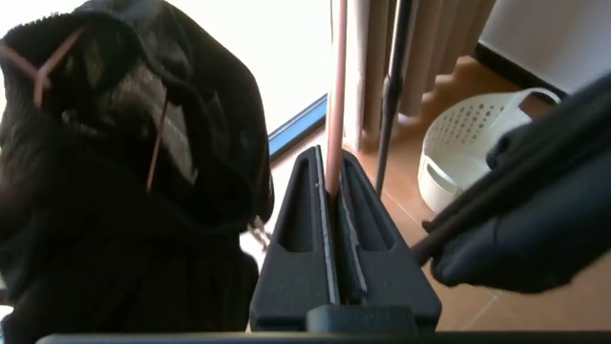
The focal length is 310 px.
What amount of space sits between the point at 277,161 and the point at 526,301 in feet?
3.637

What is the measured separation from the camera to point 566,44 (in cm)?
119.0

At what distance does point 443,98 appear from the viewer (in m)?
1.490

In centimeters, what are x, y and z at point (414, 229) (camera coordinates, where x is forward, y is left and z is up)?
(123.4, -45.3, -23.1)

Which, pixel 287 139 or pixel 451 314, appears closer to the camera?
pixel 451 314

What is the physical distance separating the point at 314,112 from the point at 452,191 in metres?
0.786

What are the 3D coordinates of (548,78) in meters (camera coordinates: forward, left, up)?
(1.322, -1.073, 0.406)

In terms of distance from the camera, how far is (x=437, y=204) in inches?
44.12

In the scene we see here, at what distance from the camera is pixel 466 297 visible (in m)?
1.088

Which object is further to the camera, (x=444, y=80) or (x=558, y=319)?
(x=444, y=80)

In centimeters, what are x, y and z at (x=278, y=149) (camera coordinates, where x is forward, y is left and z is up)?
(146.3, 11.2, 10.7)

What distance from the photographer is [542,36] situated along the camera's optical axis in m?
1.247

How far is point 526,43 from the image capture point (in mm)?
1313

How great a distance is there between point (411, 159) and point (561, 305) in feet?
2.397

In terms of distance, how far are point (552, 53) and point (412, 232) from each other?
941 millimetres

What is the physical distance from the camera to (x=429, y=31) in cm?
94.4

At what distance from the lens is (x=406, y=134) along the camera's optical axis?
4.702 feet

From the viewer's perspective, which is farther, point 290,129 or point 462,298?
point 290,129

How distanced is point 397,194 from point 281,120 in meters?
0.649

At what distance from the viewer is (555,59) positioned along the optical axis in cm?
125.6

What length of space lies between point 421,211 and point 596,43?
0.877 metres
